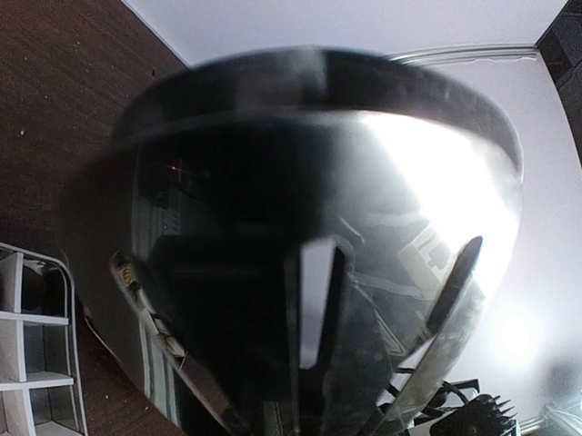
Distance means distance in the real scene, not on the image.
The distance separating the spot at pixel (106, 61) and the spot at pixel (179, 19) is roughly 8.5 inches.
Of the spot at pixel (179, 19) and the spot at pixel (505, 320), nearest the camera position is the spot at pixel (179, 19).
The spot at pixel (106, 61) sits 12.4 inches from the camera.
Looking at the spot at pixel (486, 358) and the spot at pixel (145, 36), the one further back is the spot at pixel (486, 358).
